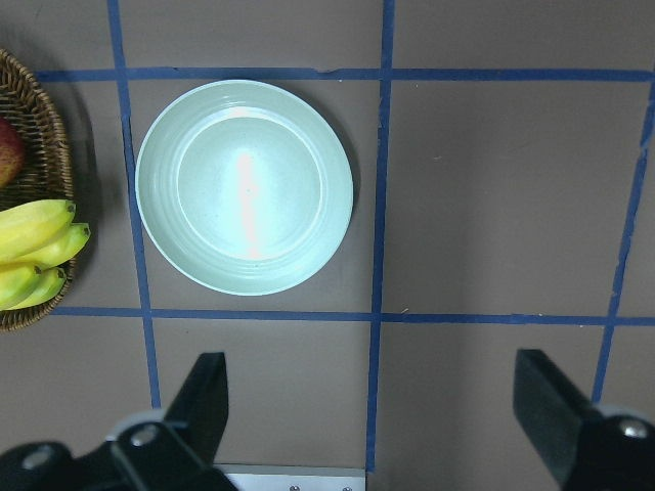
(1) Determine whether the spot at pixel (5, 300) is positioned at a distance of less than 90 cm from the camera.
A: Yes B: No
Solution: A
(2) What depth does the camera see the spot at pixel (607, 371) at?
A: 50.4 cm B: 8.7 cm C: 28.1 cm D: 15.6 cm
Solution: A
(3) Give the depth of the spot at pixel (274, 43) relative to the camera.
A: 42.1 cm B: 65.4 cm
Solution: A
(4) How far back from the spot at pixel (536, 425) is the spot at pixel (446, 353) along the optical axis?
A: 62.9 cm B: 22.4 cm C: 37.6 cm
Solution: C
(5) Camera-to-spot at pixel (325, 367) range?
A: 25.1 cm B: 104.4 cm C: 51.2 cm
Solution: C
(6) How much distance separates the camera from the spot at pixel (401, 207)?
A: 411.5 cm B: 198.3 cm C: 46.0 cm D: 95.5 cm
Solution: C
